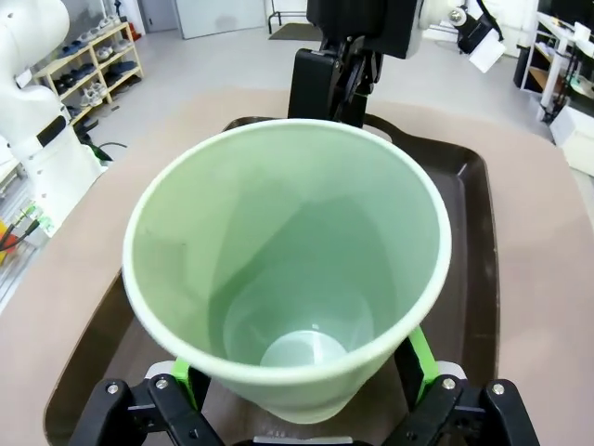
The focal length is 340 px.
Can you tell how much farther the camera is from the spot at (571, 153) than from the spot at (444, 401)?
About 1.43 metres
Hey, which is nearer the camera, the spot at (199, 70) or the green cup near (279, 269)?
The green cup near (279, 269)
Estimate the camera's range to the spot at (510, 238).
About 0.28 metres
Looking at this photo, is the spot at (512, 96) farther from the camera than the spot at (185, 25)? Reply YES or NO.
NO
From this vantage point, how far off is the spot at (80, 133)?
About 2.15 metres
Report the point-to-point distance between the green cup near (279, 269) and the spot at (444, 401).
About 0.09 metres
